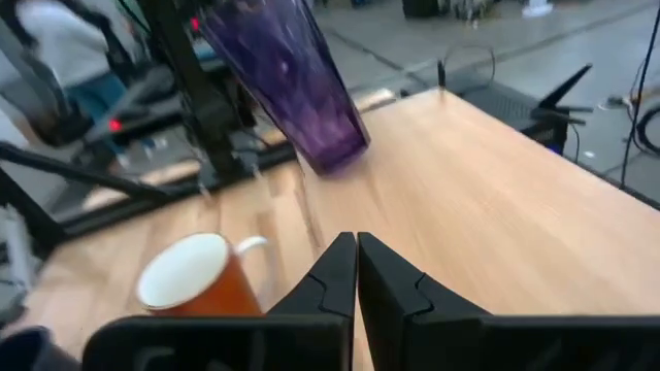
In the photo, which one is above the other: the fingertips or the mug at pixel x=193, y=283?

the fingertips

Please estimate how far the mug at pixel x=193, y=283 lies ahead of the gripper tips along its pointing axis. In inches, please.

around 5.9 in

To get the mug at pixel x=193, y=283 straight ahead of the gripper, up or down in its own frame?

down

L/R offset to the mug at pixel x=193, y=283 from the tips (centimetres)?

left: 12.9 cm

